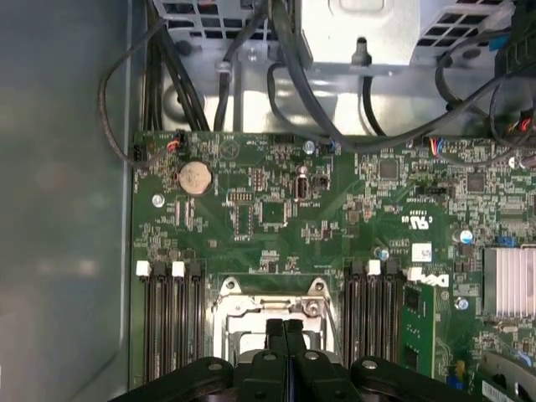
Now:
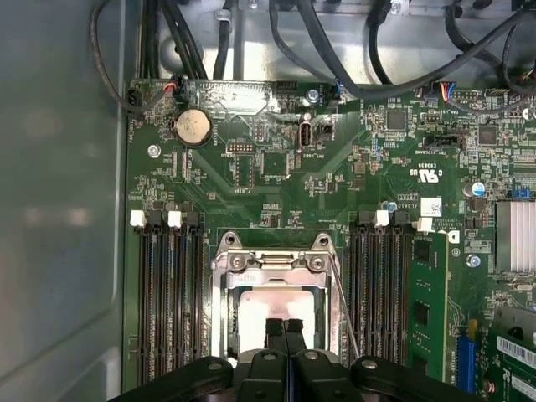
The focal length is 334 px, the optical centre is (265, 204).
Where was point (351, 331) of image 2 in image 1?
hidden
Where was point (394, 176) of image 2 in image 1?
[386, 223]
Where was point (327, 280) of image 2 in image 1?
[322, 325]
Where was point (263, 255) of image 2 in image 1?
[262, 300]
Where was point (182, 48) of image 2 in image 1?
[185, 99]
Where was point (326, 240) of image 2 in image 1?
[321, 285]
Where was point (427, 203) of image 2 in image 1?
[418, 248]
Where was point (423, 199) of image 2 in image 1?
[414, 245]
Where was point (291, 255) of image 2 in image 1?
[288, 301]
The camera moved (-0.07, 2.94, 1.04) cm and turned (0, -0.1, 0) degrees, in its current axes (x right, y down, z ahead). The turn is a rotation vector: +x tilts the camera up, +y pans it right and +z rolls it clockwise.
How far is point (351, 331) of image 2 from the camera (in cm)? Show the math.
Same point in image 1: hidden, so can't triangulate
Estimated depth ≈ 19.6 cm
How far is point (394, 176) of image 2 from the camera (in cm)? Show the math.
Same point in image 1: (386, 223)
Lens distortion: small
Without the rotation = (386, 223) rotated by (0, 0.1, 0) degrees = (387, 223)
Disparity in y = 223 − 176 = 47 px
Pixels from centre = 223 − 204 = 19 px
Depth = (focal length × move down − pixels from centre × move ahead) / disparity = (334 × 2.94 − 19 × 1.04) / 47 = (981.96 − 19.76) / 47 = 962.2 / 47 = 20.5 cm
